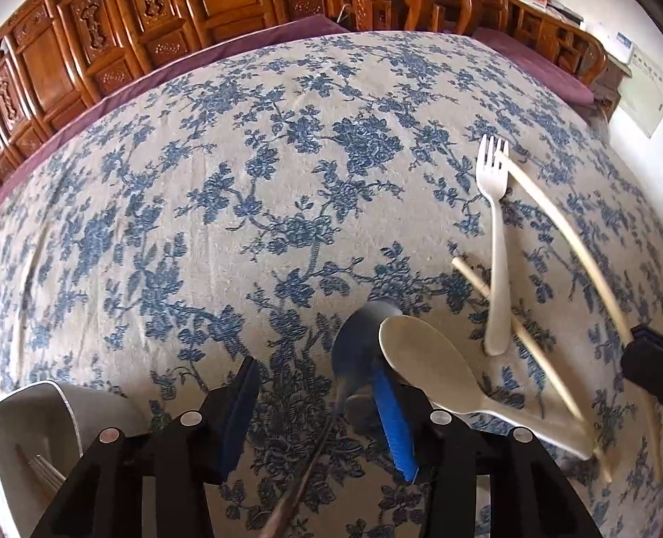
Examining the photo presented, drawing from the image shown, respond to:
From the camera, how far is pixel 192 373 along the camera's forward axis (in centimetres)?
13.0

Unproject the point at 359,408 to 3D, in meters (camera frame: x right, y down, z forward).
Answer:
(0.014, 0.064, 0.121)

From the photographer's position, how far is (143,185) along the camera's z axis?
199 millimetres

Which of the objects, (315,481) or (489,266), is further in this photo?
(489,266)

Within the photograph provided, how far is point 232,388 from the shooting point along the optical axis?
8.6cm

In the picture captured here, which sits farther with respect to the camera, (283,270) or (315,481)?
(283,270)

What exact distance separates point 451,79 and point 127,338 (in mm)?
388

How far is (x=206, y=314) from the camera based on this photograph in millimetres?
145

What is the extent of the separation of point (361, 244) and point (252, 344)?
0.079 m

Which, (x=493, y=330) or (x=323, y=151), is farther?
(x=323, y=151)

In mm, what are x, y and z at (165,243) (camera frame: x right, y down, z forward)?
(-110, -19, 169)

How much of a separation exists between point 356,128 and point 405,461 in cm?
21.9

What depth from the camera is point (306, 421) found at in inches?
4.68

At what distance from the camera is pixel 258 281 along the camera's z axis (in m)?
0.153

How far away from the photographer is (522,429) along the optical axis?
0.063 metres

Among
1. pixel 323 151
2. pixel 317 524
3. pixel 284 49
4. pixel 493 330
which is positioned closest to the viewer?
pixel 317 524

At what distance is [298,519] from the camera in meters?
0.096

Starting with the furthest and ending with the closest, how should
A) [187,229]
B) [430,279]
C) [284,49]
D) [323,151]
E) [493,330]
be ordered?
[284,49] > [323,151] > [187,229] > [430,279] > [493,330]

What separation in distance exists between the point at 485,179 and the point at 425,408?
164 mm

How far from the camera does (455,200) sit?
0.566 ft

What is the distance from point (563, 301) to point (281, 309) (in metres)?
0.173

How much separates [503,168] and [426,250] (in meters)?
0.097

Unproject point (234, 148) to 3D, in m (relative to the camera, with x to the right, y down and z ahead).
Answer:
(-0.076, -0.098, 0.208)
